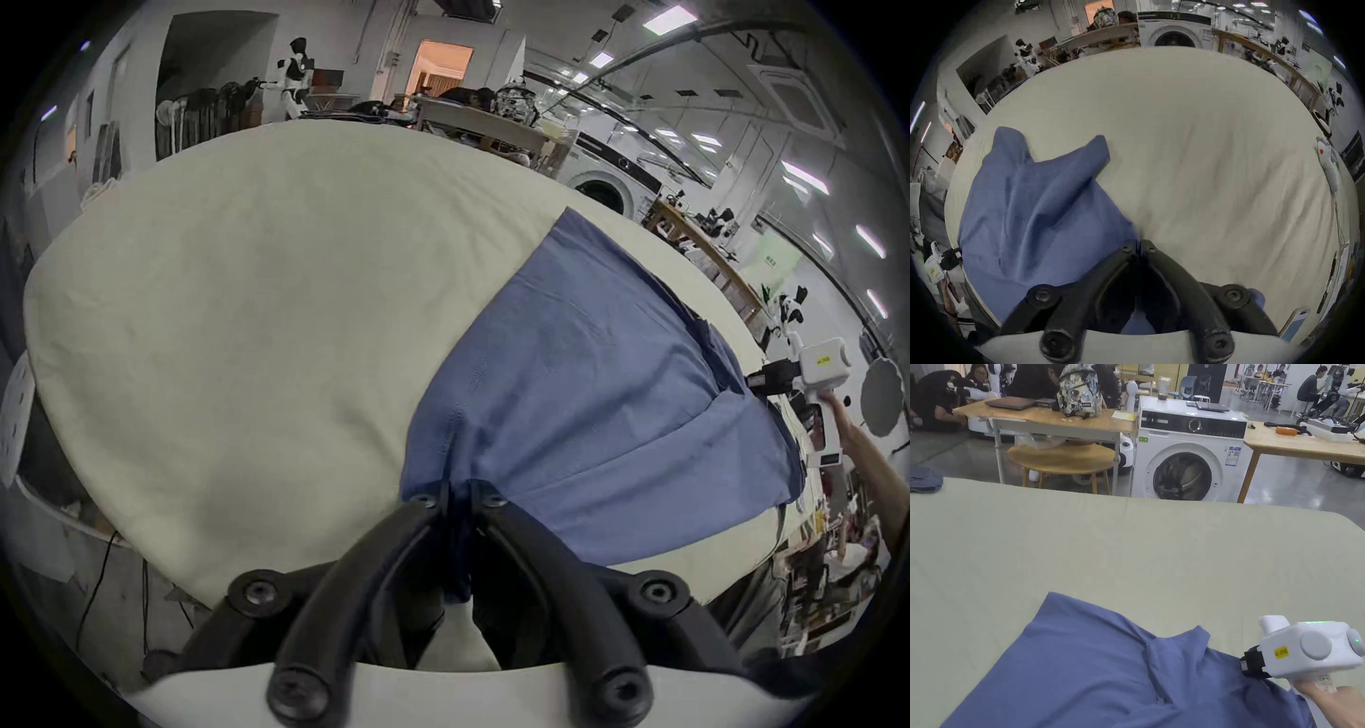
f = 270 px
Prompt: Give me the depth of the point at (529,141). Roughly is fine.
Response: 1.18 m

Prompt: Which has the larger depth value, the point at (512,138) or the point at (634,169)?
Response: the point at (512,138)

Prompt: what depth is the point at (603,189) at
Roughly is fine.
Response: 1.18 m

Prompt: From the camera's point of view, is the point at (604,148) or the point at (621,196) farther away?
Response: the point at (621,196)

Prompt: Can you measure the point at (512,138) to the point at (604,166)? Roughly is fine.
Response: 0.55 m

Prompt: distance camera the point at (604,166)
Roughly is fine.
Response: 1.06 m

